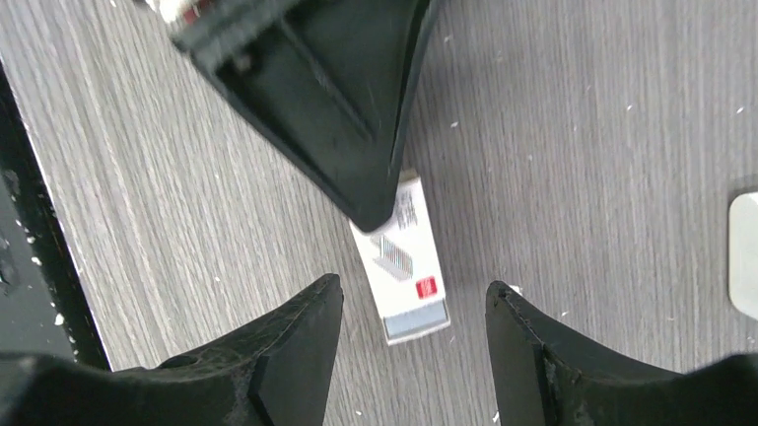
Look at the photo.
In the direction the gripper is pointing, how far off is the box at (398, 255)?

Approx. 2.1 cm.

